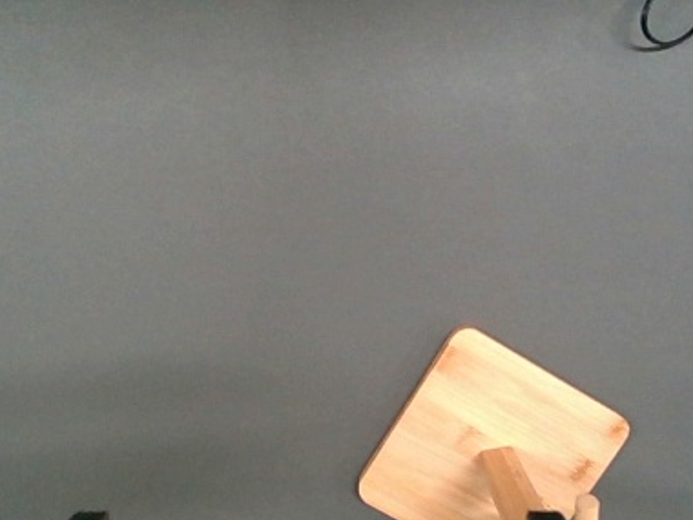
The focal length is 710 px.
Query: how far is it the rack seen at 502,477 to the surface at 347,429
Round it.
Result: 5 inches.
Query: i need the depth for the rack seen at 502,477
Round it.
Result: 19 inches.
Query: camera to the surface at 174,362 longer than camera to the surface at 538,502?
Result: Yes.
Query: Estimate how far from the lens the surface at 237,35 is. Round it.
Result: 20 inches.
